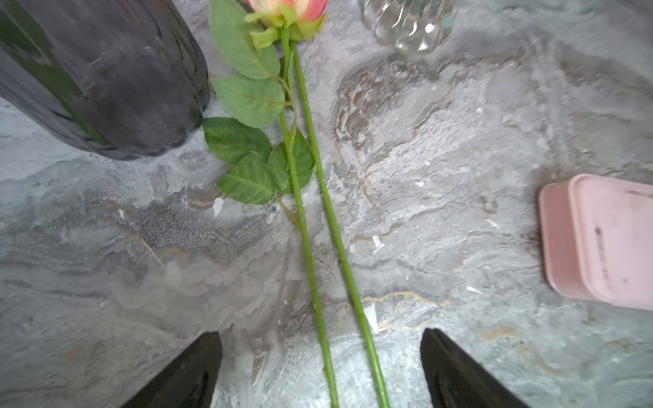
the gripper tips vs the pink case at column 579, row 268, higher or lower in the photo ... lower
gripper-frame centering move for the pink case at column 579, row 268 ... 18 cm right and 2 cm down
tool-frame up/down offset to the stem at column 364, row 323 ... 5 cm down
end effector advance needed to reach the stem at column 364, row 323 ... 4 cm
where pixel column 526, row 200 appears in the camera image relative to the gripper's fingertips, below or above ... above
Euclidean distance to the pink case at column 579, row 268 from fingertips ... 19 cm
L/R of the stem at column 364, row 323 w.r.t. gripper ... right
